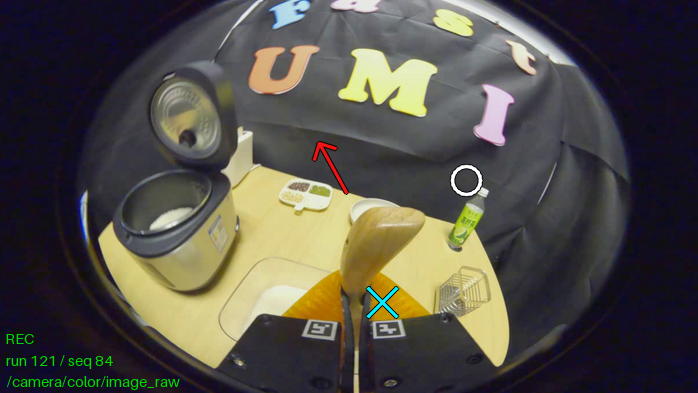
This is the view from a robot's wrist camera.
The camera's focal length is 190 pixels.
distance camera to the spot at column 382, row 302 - 91 mm.
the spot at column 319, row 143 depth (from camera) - 726 mm.
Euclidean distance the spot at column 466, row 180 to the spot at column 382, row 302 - 770 mm.
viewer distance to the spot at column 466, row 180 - 670 mm.
